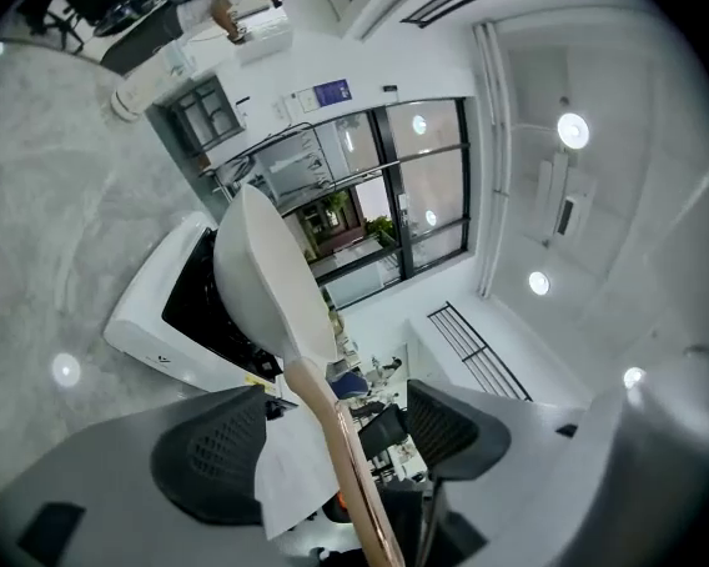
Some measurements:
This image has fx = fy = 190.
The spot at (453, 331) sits 422 cm from the camera.
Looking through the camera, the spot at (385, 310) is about 421 cm away.
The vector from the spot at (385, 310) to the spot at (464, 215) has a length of 277 cm.
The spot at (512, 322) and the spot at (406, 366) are 368 cm apart.
